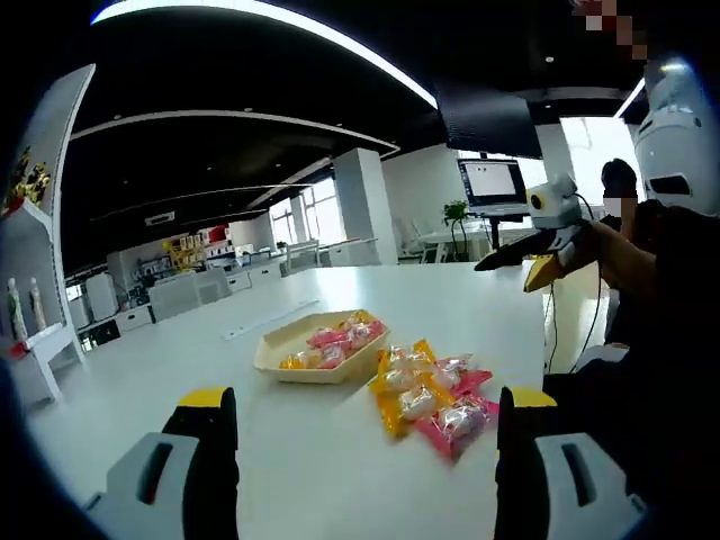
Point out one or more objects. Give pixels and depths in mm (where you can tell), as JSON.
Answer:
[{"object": "white table", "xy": [281, 473]}, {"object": "shallow cream bowl", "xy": [290, 342], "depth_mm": 396}]

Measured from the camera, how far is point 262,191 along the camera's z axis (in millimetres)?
5214

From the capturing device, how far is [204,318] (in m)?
0.678

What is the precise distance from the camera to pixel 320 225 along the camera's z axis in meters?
5.437

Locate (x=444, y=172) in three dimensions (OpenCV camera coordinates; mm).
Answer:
(1599, -2075, 4399)

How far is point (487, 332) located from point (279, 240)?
583.9 centimetres

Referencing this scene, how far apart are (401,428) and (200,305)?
1122 mm

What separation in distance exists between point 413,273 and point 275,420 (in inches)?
25.58

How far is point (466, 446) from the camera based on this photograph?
5.62 inches

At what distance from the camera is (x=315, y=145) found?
3.812 m

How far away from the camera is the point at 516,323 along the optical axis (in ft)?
1.034

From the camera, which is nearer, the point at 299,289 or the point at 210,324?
the point at 210,324

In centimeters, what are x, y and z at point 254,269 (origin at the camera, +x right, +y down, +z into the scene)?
(-121.9, -4.4, 237.4)

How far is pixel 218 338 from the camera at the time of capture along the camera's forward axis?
0.484 m

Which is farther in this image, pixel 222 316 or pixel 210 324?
pixel 222 316

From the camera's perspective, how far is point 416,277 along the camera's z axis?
73.8 centimetres

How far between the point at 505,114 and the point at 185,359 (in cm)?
141.1

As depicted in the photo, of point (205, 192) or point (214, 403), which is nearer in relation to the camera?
point (214, 403)
